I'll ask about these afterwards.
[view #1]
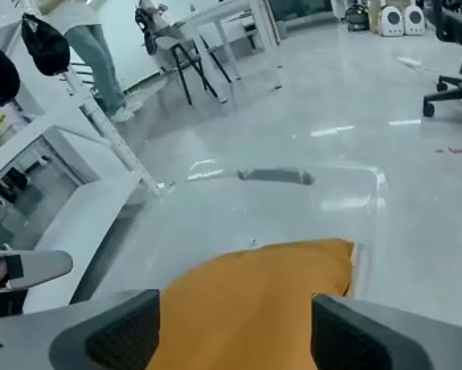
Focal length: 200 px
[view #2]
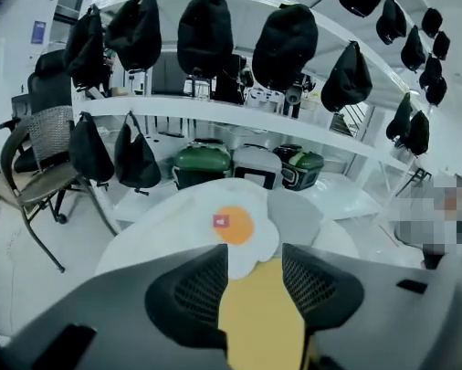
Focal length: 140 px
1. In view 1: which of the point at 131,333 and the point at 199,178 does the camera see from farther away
the point at 199,178
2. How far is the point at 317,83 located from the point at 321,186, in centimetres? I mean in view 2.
303.8 cm
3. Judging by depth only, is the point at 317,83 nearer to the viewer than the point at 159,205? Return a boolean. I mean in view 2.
false
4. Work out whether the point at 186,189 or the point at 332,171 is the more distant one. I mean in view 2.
the point at 332,171
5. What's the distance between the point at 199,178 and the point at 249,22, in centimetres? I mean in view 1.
326.2 cm
